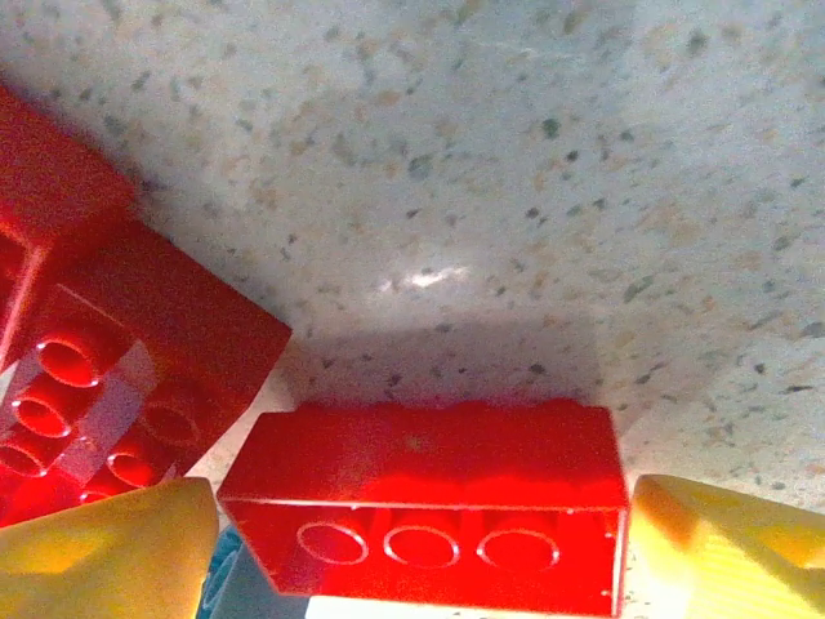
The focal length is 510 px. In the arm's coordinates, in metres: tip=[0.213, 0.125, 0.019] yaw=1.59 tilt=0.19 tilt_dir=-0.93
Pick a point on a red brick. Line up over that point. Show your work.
Red brick: pixel (424, 508)
Going straight down, the gripper lands at: (421, 502)
Offset right in the image ≈ 0.001 m
Offset up in the image ≈ 0.009 m
Image right, in the arm's axes = (cos(yaw), sin(yaw)) = (cos(1.59), sin(1.59)) = (-0.019, 1.000)
Image up, in the arm's axes = (-sin(yaw), cos(yaw)) = (-1.000, -0.019)
Move = offset right * image right + offset up * image up = 0.001 * (-0.019, 1.000) + 0.009 * (-1.000, -0.019) = (-0.009, 0.001) m
Goal = tip + move = (0.213, 0.125) + (-0.009, 0.001) = (0.204, 0.126) m
Length of the move = sqrt((-0.009)^2 + 0.001^2) = 0.009 m
Already lined up (within 0.02 m)? 0.009 < 0.02, so yes
